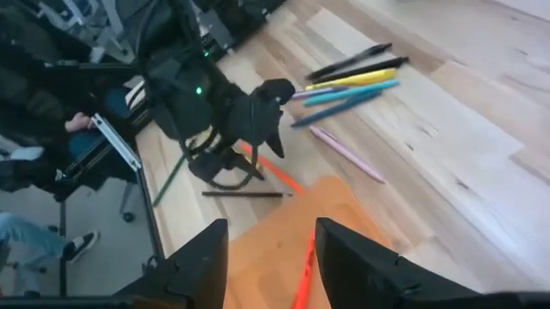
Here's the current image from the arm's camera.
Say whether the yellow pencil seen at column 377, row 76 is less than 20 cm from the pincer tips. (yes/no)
No
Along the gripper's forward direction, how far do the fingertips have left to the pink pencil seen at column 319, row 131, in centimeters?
About 37.8 cm along the axis.
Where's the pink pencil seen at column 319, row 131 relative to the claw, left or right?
Right, I think.
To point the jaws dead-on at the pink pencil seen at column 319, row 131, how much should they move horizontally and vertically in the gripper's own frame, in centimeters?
Go 10.8 cm right and 5.0 cm down.
